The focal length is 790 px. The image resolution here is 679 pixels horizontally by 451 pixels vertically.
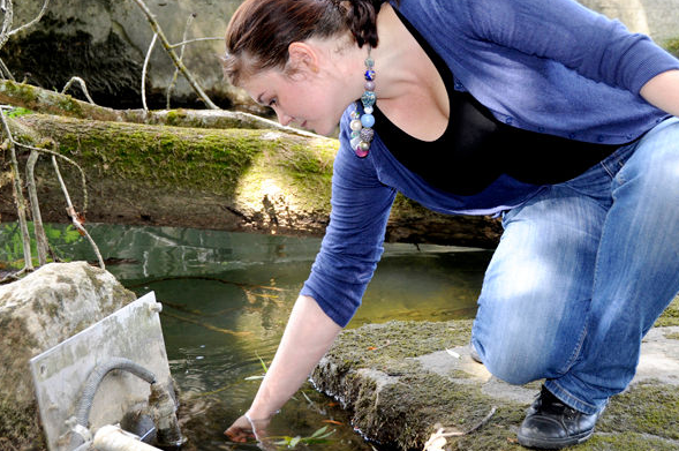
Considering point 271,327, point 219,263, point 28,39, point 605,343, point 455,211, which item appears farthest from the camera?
point 28,39

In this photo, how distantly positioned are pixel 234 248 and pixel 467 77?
142 inches

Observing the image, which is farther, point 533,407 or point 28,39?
point 28,39

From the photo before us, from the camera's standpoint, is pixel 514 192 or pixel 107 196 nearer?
pixel 514 192

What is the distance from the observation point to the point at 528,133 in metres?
1.77

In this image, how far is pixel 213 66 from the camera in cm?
715

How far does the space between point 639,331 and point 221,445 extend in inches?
46.6

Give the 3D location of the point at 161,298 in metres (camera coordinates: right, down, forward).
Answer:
(-0.86, 0.35, 3.91)

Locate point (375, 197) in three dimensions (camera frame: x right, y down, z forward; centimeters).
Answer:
(9, -7, 208)

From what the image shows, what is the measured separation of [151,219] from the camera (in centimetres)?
369

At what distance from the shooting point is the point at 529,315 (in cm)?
176

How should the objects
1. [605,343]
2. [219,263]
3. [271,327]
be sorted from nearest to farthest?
1. [605,343]
2. [271,327]
3. [219,263]

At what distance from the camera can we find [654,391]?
6.84 feet

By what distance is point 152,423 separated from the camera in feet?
7.27

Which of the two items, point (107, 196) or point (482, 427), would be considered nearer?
point (482, 427)

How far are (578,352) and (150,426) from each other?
1165 millimetres

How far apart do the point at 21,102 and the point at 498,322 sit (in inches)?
132

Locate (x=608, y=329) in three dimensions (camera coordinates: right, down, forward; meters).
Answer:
(0.58, 0.22, 1.70)

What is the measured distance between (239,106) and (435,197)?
5.48 m

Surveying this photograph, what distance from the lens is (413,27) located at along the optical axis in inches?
69.9

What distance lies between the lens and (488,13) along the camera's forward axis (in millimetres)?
1686

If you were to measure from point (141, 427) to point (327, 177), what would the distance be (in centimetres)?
161

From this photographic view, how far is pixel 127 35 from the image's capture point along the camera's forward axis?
23.1 ft
